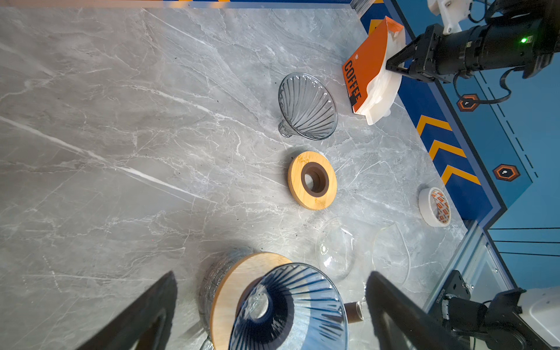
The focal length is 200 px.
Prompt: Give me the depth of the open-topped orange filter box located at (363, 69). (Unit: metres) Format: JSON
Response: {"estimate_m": 0.439}

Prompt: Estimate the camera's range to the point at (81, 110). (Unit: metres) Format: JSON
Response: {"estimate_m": 0.253}

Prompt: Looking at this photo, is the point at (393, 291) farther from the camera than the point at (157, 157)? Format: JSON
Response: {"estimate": false}

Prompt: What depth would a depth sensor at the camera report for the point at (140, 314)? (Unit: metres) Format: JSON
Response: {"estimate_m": 0.067}

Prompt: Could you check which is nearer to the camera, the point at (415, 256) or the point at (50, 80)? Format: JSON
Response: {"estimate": "point at (50, 80)"}

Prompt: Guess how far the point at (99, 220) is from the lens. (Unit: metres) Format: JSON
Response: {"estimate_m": 0.235}

